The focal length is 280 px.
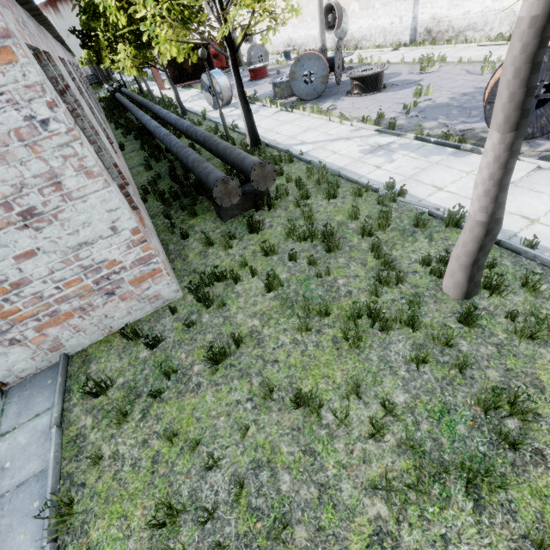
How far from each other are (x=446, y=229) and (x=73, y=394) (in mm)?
7644

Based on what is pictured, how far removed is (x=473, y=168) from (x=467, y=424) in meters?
6.56

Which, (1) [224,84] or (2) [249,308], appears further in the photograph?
(1) [224,84]

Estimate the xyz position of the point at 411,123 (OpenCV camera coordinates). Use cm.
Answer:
(494, -550, 998)

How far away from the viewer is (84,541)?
3.20 meters

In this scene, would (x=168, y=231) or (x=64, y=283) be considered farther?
(x=168, y=231)

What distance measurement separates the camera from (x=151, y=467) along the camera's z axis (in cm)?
362

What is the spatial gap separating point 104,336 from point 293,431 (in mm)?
4198

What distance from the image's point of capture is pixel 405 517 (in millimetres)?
2793

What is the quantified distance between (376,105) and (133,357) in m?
13.6

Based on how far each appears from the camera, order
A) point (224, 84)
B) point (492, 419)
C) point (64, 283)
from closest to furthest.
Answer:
point (492, 419)
point (64, 283)
point (224, 84)

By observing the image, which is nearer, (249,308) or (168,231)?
(249,308)

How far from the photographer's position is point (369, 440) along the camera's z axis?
333 centimetres

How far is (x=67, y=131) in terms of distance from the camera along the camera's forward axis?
11.8ft

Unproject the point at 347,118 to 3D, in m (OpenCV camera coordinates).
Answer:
(2.95, -6.37, 11.16)

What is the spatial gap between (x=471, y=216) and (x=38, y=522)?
22.5 ft

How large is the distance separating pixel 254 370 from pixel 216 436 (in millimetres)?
1009

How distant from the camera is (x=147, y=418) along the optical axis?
4.11 m

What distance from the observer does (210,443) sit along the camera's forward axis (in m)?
3.67

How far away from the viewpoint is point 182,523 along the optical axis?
10.3 feet

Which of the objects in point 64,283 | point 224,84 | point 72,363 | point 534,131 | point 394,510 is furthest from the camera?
point 224,84

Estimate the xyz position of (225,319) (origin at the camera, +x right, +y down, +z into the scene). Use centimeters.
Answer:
(-93, 83, 517)

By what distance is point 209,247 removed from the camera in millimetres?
6977
